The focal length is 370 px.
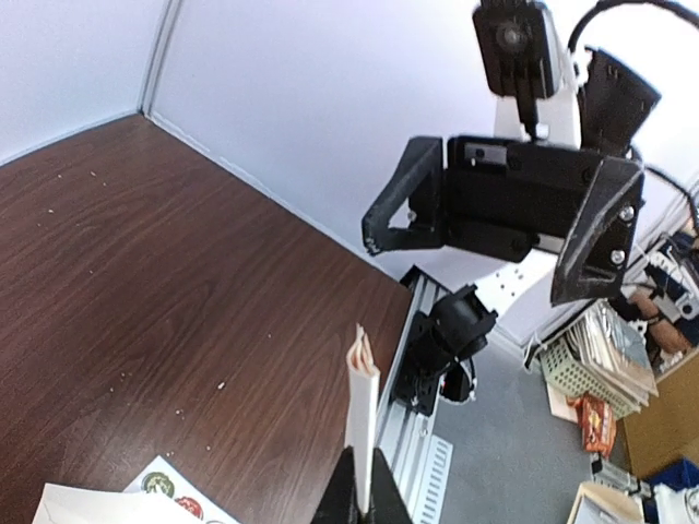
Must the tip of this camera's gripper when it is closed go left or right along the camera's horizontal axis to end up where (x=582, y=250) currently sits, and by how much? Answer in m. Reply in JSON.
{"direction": "right", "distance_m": 0.075}

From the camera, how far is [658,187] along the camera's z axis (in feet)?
1.596

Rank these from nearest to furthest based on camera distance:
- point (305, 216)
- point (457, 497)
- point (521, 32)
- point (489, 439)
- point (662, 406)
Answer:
point (521, 32), point (457, 497), point (489, 439), point (305, 216), point (662, 406)

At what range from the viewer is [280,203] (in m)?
0.717

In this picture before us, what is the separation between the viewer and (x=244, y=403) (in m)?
0.383

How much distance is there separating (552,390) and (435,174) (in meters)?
0.679

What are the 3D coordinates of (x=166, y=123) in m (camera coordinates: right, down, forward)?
(-0.429, -0.332, 0.699)

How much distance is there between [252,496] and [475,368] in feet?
1.434

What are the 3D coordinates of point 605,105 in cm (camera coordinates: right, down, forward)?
(15.5, -10.5, 17.9)

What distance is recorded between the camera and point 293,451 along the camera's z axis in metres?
0.371

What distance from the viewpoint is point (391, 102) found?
57.4 centimetres

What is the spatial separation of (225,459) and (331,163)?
525 millimetres

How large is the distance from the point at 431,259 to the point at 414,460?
401 millimetres

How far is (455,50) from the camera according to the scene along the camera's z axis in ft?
1.635

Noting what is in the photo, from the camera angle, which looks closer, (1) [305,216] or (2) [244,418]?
(2) [244,418]

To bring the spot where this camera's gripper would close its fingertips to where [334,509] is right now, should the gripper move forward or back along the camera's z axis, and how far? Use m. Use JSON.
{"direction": "back", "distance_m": 0.030}

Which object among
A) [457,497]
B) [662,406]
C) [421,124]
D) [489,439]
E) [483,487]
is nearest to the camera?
[457,497]

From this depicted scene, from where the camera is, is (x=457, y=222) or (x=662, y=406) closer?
(x=457, y=222)

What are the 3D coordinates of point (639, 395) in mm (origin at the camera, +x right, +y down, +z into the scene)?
(611, 267, 610)

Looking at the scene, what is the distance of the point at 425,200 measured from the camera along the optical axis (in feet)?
0.650

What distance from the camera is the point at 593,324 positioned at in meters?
0.639

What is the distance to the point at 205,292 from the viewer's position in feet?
1.508

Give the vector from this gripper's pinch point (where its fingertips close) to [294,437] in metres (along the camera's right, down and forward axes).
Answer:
(-0.074, 0.133, 0.292)

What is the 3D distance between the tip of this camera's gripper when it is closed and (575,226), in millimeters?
105

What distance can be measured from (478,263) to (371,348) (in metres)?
0.295

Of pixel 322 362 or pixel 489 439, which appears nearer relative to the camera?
pixel 322 362

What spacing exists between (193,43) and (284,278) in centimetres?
53.2
